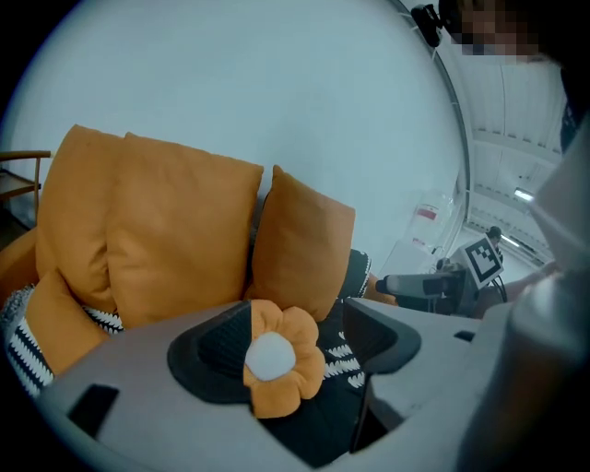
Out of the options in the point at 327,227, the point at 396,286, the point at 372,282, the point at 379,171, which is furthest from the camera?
the point at 372,282

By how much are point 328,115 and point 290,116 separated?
154mm

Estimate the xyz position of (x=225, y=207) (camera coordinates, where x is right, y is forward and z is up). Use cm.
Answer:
(-16.6, 30.0, 5.9)

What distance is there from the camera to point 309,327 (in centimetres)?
34.4

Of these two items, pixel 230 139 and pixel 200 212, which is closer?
pixel 200 212

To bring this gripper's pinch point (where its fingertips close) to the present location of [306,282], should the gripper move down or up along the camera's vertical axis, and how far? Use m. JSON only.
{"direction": "down", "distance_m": 0.093}

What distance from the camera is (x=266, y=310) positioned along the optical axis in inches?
12.68

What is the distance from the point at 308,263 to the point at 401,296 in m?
0.27

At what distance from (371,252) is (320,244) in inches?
25.38

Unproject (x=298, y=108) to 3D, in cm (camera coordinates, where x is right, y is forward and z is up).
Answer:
(0.3, 37.7, 42.1)

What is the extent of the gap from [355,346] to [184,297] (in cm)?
34.9

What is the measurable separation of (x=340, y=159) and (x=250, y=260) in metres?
0.51

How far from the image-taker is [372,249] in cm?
86.8

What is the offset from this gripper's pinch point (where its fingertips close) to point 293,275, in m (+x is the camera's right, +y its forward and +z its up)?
(-0.018, 0.268, -0.063)

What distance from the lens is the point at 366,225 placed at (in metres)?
0.74

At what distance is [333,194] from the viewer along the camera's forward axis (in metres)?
0.57

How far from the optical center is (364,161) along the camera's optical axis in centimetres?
56.7

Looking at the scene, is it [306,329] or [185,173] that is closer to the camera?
[185,173]

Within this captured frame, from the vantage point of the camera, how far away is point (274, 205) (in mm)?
351

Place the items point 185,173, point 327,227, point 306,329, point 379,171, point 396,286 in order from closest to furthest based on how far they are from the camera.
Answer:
point 396,286 < point 185,173 < point 306,329 < point 327,227 < point 379,171

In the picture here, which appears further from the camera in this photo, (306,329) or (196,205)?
(306,329)

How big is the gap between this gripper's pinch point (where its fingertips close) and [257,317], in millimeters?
262

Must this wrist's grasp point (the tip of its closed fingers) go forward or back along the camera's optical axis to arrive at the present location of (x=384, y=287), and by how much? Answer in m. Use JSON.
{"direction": "forward", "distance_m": 0.046}

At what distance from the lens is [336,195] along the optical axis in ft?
1.90

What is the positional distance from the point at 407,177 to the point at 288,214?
90.4 cm

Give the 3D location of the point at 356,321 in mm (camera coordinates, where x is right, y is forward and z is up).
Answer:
(34, 70, -51)

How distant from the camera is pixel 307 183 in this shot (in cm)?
50.4
